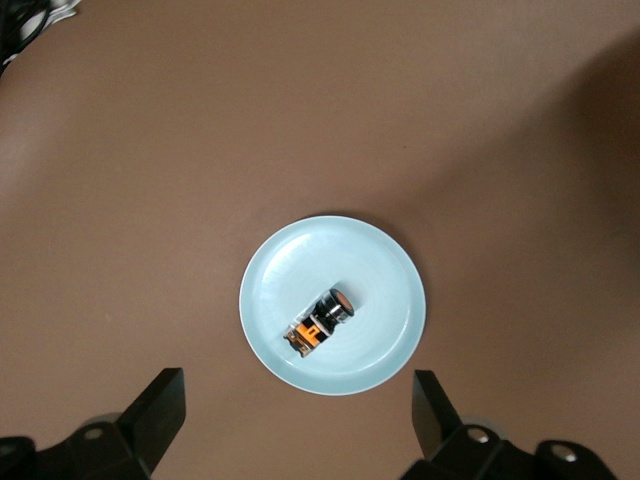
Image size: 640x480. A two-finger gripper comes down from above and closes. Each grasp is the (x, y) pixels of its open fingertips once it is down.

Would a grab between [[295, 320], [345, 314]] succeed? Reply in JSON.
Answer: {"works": false, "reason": "too_narrow"}

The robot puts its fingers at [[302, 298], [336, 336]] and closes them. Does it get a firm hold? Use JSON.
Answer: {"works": true}

